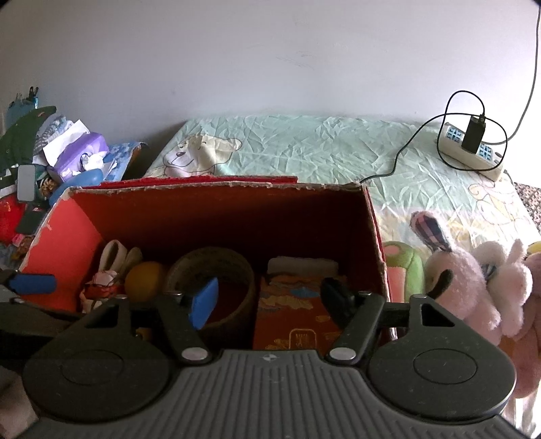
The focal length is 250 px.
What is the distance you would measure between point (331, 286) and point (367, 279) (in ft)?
0.176

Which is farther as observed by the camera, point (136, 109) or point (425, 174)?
point (136, 109)

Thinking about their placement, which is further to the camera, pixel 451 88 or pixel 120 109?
pixel 120 109

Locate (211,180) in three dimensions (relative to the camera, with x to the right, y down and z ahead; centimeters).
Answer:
(-4.6, -3.0, 19.1)

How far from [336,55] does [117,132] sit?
24.65 inches

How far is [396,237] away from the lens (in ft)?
0.978

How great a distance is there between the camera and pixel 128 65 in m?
0.467

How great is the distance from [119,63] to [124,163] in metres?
0.274

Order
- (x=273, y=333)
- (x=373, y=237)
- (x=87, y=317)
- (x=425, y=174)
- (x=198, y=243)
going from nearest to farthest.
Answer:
1. (x=87, y=317)
2. (x=373, y=237)
3. (x=273, y=333)
4. (x=198, y=243)
5. (x=425, y=174)

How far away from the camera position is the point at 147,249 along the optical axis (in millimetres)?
265

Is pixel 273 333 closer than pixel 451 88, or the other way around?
pixel 273 333

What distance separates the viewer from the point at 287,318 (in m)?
0.198

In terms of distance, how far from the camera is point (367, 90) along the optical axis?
18.82 inches

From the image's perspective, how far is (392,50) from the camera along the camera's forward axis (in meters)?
0.396

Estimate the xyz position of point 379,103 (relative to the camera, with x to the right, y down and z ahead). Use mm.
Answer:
(247, -263, 494)

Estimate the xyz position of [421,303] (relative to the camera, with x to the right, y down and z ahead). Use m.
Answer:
(0.054, 0.030, 0.075)

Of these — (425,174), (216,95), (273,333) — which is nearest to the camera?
(273,333)

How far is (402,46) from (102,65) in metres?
0.721

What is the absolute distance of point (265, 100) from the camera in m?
0.530

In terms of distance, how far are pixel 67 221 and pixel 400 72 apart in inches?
24.97

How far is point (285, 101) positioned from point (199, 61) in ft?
0.715

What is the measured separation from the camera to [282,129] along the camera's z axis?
0.501 m

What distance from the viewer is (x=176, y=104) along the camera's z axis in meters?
0.549
